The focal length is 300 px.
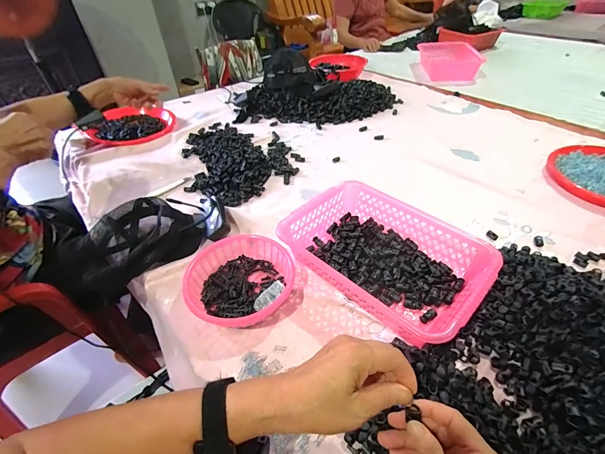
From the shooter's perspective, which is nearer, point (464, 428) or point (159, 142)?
point (464, 428)

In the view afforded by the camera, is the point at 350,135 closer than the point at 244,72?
Yes

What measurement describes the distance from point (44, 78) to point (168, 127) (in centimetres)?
146.2

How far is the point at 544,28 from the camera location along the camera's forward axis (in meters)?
1.826

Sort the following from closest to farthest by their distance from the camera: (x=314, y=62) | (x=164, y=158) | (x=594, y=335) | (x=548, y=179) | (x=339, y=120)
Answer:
1. (x=594, y=335)
2. (x=548, y=179)
3. (x=164, y=158)
4. (x=339, y=120)
5. (x=314, y=62)

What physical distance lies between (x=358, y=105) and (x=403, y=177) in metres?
0.409

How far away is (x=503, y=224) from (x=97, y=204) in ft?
2.881

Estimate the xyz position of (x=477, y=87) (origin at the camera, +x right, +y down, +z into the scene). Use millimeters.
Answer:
(700, -558, 1214)

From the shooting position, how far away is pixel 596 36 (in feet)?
5.590

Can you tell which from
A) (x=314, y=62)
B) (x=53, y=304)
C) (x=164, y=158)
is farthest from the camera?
(x=314, y=62)

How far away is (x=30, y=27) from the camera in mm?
1513

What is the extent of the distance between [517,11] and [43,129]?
2822mm

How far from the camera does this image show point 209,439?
0.252 meters

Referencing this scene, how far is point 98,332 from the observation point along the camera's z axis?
725 mm

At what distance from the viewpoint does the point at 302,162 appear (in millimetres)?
815

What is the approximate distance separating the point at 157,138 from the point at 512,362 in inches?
39.68

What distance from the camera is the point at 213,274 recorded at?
528 mm

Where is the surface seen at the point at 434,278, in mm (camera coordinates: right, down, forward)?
(217, 84, 499)

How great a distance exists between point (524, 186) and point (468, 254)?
0.355 metres

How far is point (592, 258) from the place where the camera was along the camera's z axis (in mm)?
537

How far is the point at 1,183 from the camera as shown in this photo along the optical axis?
487 mm

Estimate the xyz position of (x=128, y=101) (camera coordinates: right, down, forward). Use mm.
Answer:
(-478, -344, 833)

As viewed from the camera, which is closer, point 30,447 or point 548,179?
point 30,447
